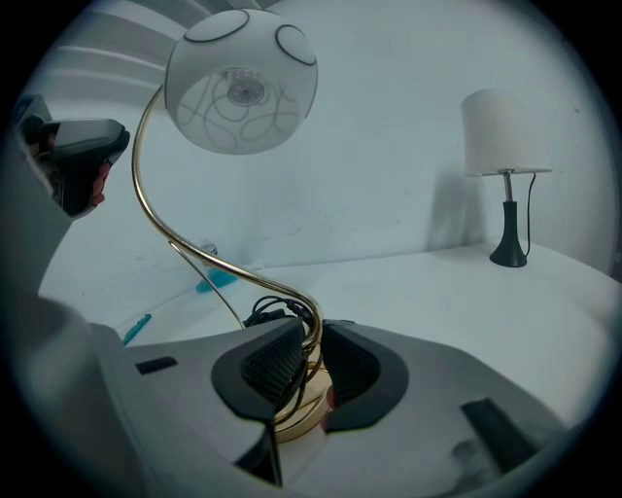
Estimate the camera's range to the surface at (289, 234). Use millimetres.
roughly 545 millimetres

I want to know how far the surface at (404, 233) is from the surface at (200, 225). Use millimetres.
roughly 822 millimetres

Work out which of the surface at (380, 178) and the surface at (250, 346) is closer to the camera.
the surface at (250, 346)

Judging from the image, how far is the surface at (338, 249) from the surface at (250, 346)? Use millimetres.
roughly 451 millimetres

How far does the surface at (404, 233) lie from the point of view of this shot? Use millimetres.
roughly 408 millimetres

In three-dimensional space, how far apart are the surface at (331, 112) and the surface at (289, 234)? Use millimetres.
roughly 456 millimetres

